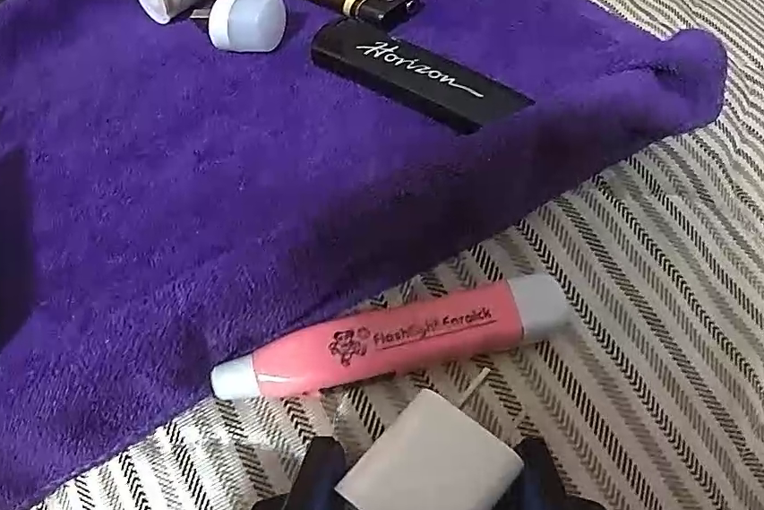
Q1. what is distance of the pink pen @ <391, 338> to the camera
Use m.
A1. 0.13 m

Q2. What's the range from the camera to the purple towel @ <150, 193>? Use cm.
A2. 16 cm

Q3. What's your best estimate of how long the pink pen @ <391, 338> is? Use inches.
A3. 4 in

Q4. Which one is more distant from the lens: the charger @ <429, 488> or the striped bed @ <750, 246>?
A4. the striped bed

